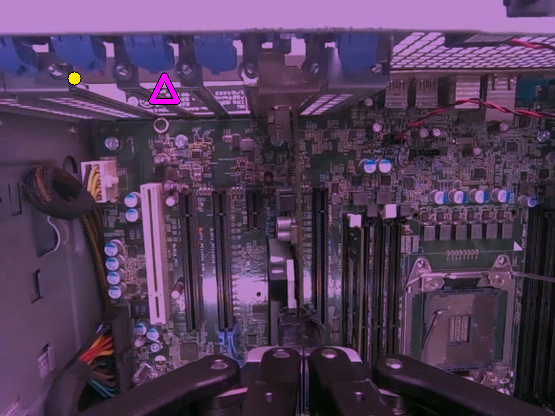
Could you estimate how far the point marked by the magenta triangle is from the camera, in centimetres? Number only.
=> 12.8
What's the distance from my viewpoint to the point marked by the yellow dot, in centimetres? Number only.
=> 11.9
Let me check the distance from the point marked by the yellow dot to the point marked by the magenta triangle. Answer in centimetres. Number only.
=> 2.8
